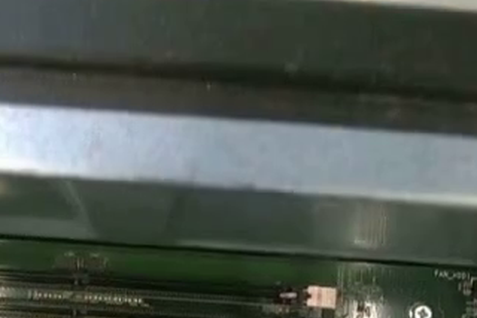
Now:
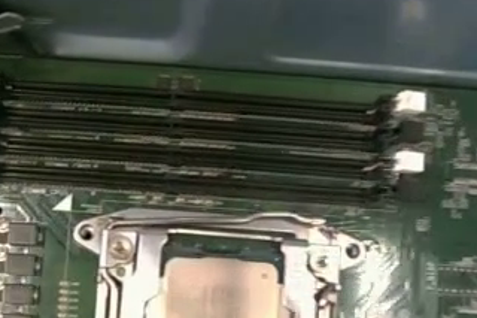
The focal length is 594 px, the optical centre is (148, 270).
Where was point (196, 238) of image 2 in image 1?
out of view
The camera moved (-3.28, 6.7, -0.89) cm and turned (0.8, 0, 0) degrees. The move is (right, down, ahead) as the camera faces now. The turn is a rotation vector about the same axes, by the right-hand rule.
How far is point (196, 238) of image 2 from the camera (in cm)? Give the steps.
Match in image 1: out of view, so can't triangulate
Estimated depth ≈ 20.6 cm
